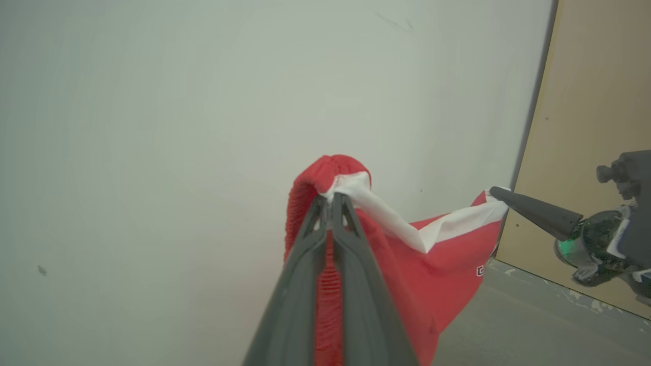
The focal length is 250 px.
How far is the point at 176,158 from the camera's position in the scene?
0.23 meters

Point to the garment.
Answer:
(437,264)

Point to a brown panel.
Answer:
[595, 101]

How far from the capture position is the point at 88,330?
0.696ft

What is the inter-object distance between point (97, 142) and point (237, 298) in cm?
22.6

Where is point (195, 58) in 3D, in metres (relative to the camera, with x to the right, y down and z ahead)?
(-0.136, -0.142, 0.249)

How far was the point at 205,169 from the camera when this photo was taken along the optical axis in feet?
0.83

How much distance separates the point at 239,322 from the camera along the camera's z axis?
0.32 meters

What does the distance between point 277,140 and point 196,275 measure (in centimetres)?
18.2

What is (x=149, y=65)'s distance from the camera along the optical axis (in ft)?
0.77

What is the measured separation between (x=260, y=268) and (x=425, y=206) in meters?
0.44

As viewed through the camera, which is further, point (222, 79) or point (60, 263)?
point (222, 79)

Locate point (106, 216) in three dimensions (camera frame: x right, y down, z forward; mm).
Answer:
(-191, 19, 206)

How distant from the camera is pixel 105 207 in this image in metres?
0.20

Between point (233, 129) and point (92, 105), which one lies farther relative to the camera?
point (233, 129)

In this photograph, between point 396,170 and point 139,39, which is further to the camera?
point 396,170

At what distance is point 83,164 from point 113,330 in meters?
0.16

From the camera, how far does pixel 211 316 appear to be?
0.29 m

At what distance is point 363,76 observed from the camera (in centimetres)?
42.1
